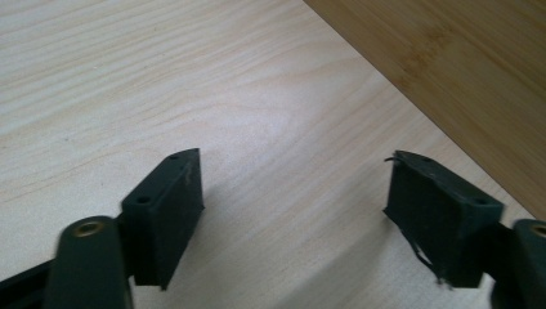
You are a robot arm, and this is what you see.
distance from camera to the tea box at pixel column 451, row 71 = 10.8 centimetres
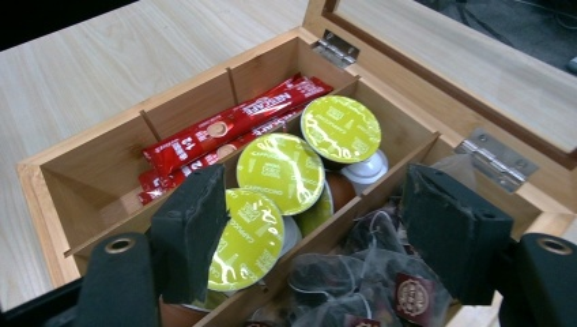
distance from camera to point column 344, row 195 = 19.0 centimetres
